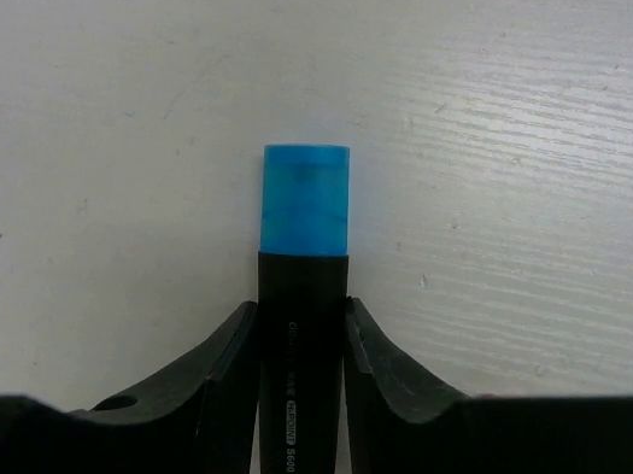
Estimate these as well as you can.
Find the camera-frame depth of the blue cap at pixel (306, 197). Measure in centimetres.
13.3 cm.
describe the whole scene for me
A dark gripper's two fingers are closed around a black marker-like stick with a translucent blue end. It is over a pale, scuffed surface with faint ridges or grain lines on the right. Nothing else is in view.
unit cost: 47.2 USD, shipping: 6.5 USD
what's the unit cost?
47.2 USD
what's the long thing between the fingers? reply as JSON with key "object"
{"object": "marker or pen"}
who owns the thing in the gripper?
Can't tell from the photo.
